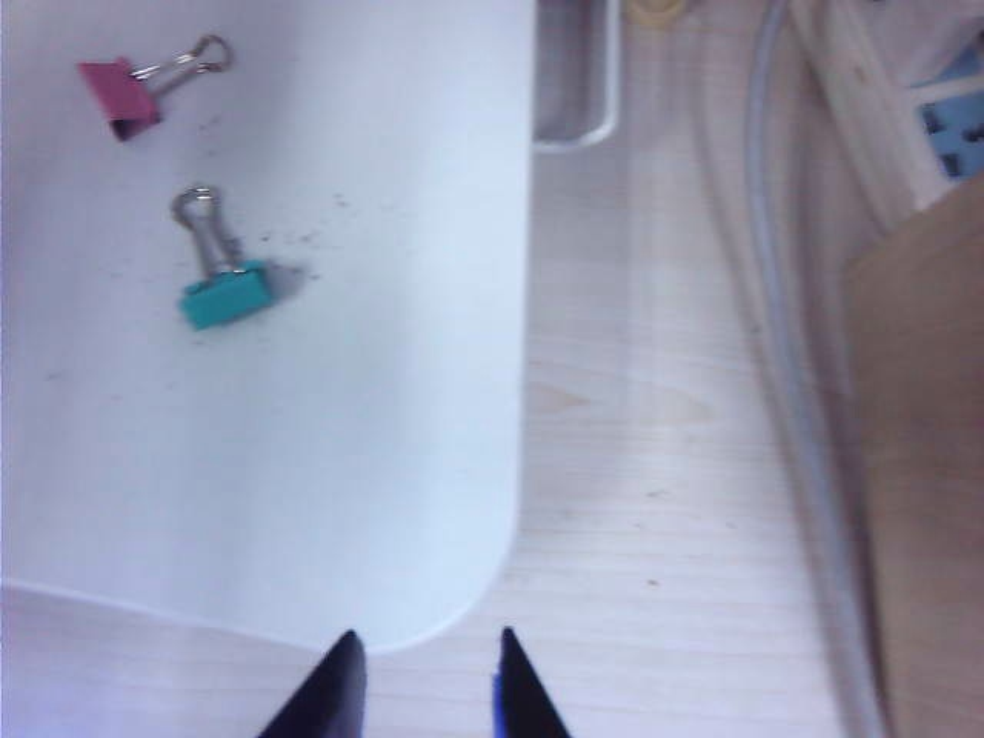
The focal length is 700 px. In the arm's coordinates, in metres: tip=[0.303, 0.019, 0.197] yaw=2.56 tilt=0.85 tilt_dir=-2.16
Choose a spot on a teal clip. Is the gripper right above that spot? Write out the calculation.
Teal clip: at (232, 294)
Where the gripper would land: (466, 609)
Error right in the picture: about -0.076 m
Error up in the picture: about 0.091 m
Picture right, in the arm's axes = (cos(yaw), sin(yaw)) = (cos(2.56), sin(2.56)) = (-0.836, 0.549)
Picture up, in the arm's axes = (-sin(yaw), cos(yaw)) = (-0.549, -0.836)
Move = error right * picture right + error up * picture up = -0.076 * (-0.836, 0.549) + 0.091 * (-0.549, -0.836) = (0.014, -0.118) m
Goal = tip + move = (0.303, 0.019) + (0.014, -0.118) = (0.317, -0.099) m
Length of the move = sqrt(0.014^2 + (-0.118)^2) = 0.119 m
Lined up (within 0.02 m)? 0.119 >= 0.02, so no
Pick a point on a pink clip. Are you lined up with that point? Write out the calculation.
Pink clip: at (117, 91)
Where the gripper would land: (466, 609)
Error right in the picture: about -0.123 m
Error up in the picture: about 0.162 m
Picture right, in the arm's axes = (cos(yaw), sin(yaw)) = (cos(2.56), sin(2.56)) = (-0.836, 0.549)
Picture up, in the arm's axes = (-sin(yaw), cos(yaw)) = (-0.549, -0.836)
Move = error right * picture right + error up * picture up = -0.123 * (-0.836, 0.549) + 0.162 * (-0.549, -0.836) = (0.014, -0.203) m
Goal = tip + move = (0.303, 0.019) + (0.014, -0.203) = (0.317, -0.184) m
Length of the move = sqrt(0.014^2 + (-0.203)^2) = 0.203 m
Lined up (within 0.02 m)? 0.203 >= 0.02, so no
